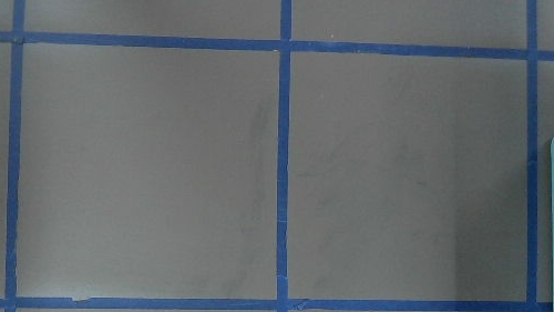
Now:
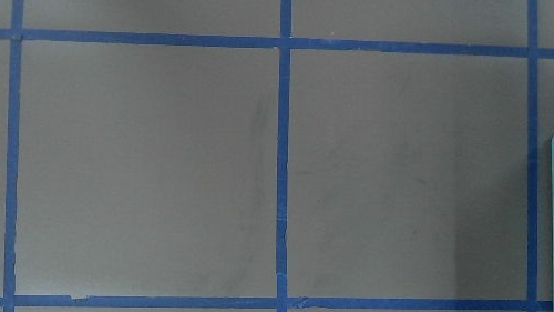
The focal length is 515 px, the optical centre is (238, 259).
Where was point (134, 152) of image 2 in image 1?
[135, 154]
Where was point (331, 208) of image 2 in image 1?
[331, 209]
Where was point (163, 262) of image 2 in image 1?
[164, 264]
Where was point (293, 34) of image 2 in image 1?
[293, 37]
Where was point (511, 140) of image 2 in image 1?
[510, 142]
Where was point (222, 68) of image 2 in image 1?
[222, 70]
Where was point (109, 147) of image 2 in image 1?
[110, 149]
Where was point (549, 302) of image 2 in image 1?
[548, 303]
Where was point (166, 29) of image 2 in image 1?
[167, 32]
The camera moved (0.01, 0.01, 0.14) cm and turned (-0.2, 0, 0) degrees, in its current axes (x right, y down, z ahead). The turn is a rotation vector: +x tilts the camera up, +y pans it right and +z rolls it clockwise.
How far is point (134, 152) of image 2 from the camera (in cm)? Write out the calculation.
Same point in image 1: (135, 154)
Lens distortion: small
Without the rotation = (135, 154) rotated by (0.2, 0, 0) degrees = (135, 152)
Disparity in x = 135 − 134 = 1 px, too small to triangulate
Depth by eye ≈ 46.7 cm
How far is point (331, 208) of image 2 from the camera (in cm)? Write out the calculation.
Same point in image 1: (331, 209)
Lens distortion: small
Without the rotation = (331, 209) rotated by (0.2, 0, 0) degrees = (331, 207)
Disparity in y = 207 − 208 = -1 px, too small to triangulate
Depth by eye ≈ 47.6 cm
